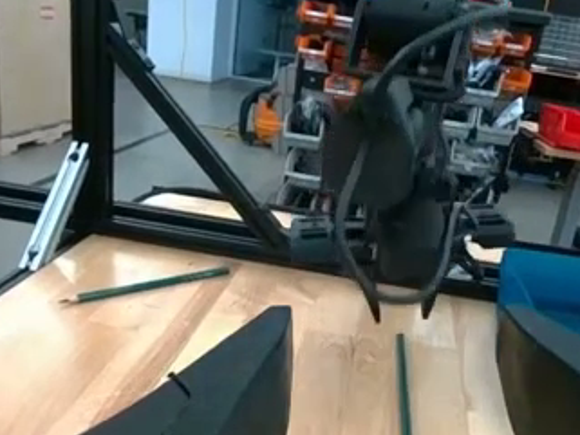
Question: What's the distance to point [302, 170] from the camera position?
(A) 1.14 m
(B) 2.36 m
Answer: (B) 2.36 m

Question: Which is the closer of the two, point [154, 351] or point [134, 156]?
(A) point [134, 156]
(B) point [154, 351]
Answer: (B) point [154, 351]

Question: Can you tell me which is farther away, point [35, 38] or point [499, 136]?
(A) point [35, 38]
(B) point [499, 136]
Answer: (A) point [35, 38]

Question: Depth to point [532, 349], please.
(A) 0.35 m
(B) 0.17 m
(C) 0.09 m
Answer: (C) 0.09 m

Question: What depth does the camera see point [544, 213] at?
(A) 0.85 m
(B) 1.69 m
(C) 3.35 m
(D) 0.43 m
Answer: (C) 3.35 m

